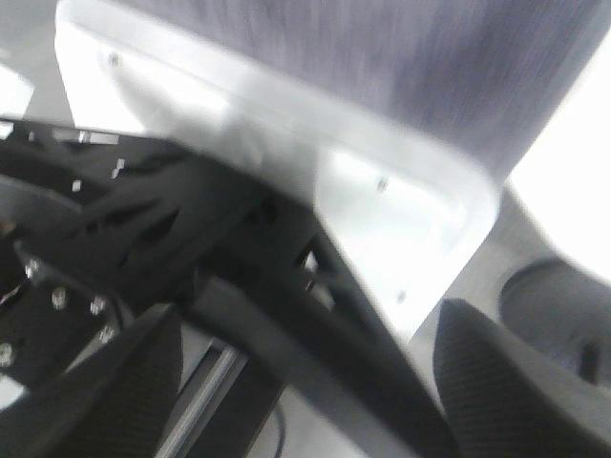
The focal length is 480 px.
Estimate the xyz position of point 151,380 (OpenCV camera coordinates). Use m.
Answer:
(-0.032, 0.035, 0.100)

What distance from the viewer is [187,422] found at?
340mm

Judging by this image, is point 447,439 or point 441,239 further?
point 441,239

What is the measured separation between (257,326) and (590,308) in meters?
0.82

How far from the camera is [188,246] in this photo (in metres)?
0.32

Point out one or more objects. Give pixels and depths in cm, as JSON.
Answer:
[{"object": "towel", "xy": [382, 57], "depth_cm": 15.1}]

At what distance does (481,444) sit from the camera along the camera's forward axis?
0.10 meters

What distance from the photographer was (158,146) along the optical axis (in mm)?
441

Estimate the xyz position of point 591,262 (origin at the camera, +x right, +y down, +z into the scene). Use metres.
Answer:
(0.099, 0.017, 0.168)

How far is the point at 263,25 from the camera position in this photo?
16.0cm

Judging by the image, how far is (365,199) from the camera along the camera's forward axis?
1.314ft

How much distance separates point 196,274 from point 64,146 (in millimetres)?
170

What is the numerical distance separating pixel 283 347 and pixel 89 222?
151 millimetres

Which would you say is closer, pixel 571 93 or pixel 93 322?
pixel 571 93

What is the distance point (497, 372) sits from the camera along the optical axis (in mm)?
88

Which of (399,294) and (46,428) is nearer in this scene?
(46,428)

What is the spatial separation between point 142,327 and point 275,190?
0.33 meters

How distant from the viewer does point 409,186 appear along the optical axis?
374 mm
